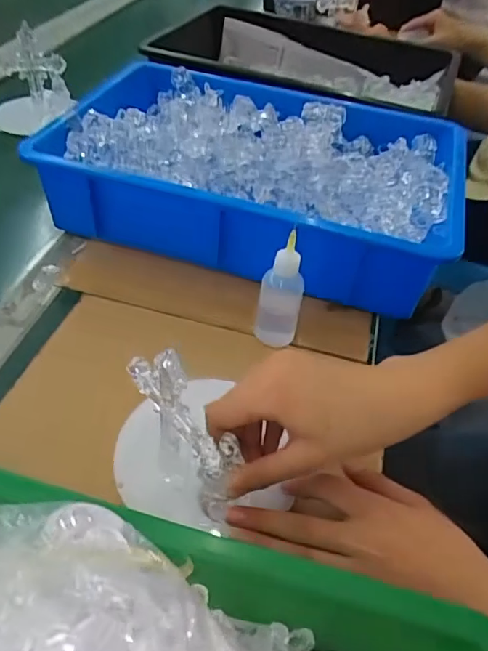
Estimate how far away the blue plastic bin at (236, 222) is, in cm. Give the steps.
Opposite edges: (19, 143), (464, 233)
Physical span: about 50.0 cm
Span in pixels = sqrt((464 - 19)^2 + (233 - 143)^2) = 454 px
Focal length: about 520 px
Depth = focal length * physical span / span in pixels = 520 * 50.0 / 454 = 57.3 cm
